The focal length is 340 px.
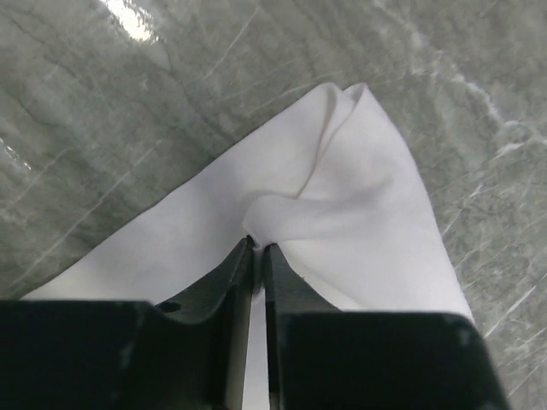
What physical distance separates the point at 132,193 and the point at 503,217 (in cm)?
23.7

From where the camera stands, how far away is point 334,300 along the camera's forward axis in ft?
0.639

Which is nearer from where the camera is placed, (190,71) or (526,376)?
(190,71)

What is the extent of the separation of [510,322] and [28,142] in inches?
13.97

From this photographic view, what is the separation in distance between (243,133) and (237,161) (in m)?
0.013

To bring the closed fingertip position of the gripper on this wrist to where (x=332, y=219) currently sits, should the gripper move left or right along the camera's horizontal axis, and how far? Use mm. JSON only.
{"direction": "right", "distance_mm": 38}

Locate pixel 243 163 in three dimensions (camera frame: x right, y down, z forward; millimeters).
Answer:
(-13, -20, 155)

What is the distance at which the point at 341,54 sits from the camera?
0.153 m

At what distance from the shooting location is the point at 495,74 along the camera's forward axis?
0.605 ft

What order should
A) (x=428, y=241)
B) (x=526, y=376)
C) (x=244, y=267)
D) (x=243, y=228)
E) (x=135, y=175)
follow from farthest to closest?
(x=526, y=376)
(x=428, y=241)
(x=243, y=228)
(x=135, y=175)
(x=244, y=267)

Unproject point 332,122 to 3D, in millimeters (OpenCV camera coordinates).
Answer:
(29, -41, 161)

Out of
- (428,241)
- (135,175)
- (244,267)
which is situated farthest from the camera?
(428,241)

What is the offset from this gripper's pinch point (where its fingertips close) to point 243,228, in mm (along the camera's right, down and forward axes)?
(-9, -7, 17)

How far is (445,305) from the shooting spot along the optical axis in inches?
8.91

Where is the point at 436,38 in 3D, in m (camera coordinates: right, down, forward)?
(0.082, -0.084, 0.165)

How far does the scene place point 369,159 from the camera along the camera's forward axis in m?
0.172

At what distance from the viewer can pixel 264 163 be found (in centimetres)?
15.8

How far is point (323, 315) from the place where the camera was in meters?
0.033

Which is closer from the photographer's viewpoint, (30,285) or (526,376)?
(30,285)

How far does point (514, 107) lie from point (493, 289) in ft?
0.458

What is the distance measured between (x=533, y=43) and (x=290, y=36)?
146mm

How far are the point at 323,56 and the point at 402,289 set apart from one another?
143 mm

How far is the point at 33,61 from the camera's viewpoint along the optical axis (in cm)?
11.8

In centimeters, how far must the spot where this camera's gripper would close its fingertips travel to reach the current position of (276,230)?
2.1

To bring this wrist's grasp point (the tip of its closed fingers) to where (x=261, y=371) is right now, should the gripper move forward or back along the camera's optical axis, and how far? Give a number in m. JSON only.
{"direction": "forward", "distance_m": 0.045}

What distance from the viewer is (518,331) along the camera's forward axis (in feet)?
0.953

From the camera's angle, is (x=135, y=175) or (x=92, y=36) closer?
(x=92, y=36)
